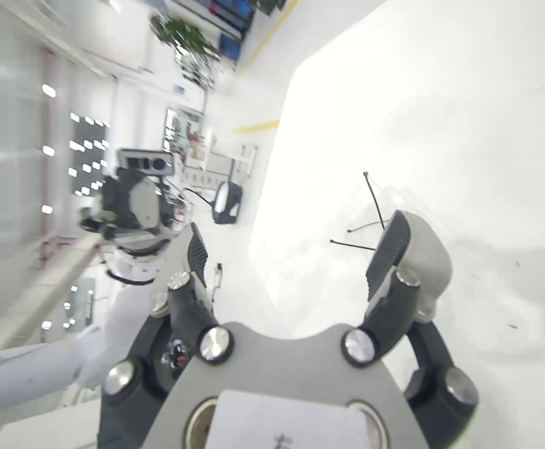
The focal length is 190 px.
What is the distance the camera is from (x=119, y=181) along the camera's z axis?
7.07 inches

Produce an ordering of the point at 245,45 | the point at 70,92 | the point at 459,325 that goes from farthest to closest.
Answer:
the point at 70,92 > the point at 245,45 > the point at 459,325

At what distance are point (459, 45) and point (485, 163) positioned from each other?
0.141 meters

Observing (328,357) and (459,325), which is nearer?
(328,357)

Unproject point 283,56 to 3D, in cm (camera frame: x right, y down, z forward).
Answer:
(-6.4, -195.0, 240.4)

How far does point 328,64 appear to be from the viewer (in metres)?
0.413

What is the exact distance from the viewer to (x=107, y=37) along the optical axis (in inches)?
183.39

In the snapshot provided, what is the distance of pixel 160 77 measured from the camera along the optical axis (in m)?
5.352

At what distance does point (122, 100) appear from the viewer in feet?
17.637

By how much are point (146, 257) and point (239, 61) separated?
18.621 ft

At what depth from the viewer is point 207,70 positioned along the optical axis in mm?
5171

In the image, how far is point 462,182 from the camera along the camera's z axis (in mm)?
180

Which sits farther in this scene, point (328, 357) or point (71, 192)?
point (71, 192)

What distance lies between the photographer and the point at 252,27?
3.910 meters

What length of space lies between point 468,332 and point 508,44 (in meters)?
0.258

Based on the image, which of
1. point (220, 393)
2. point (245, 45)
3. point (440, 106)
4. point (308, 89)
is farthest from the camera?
point (245, 45)

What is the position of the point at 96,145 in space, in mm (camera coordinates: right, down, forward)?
(-5471, -1855, 5412)

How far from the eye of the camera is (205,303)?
0.244 feet

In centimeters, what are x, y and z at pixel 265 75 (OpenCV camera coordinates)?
(-35.2, -207.8, 290.5)

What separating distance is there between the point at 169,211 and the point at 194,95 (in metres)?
7.115

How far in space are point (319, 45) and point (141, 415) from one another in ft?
7.550

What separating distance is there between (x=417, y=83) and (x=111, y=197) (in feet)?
1.179

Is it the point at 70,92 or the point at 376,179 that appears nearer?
the point at 376,179
